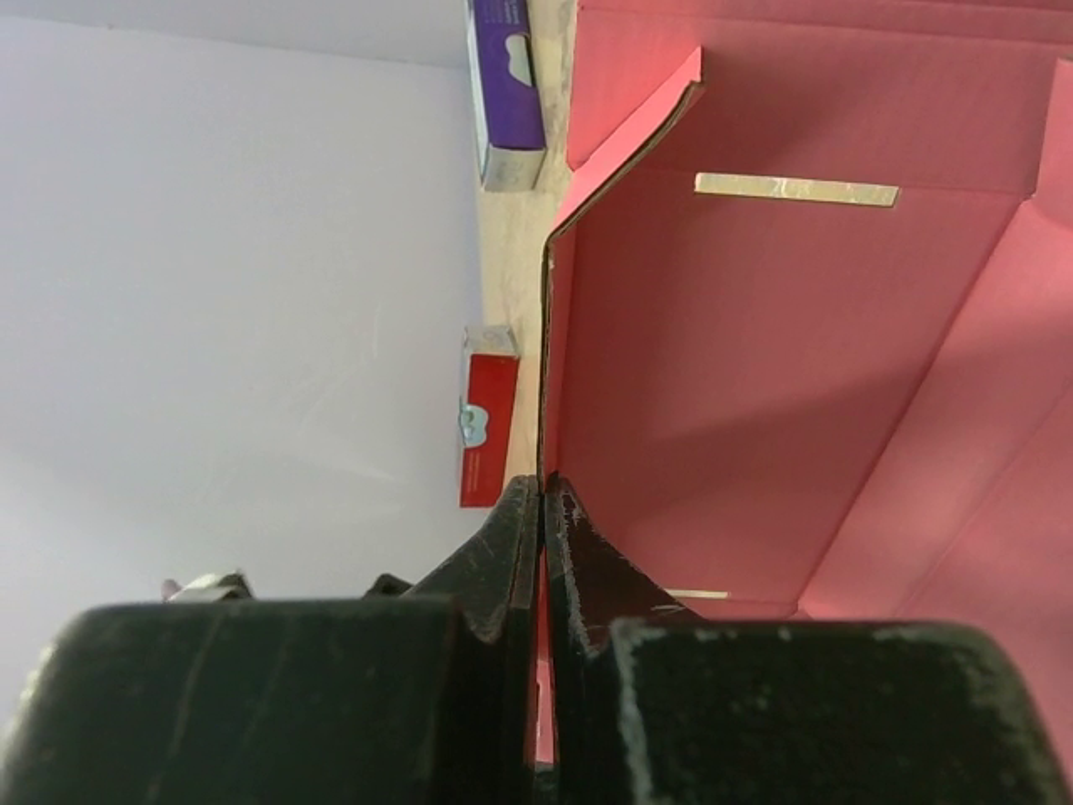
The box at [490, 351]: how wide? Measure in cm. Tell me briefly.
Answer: Looks like 4.5 cm.
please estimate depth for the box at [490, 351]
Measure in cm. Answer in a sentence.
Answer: Its depth is about 55.2 cm.
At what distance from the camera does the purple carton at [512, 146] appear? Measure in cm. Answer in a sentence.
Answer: It's 44.8 cm away.
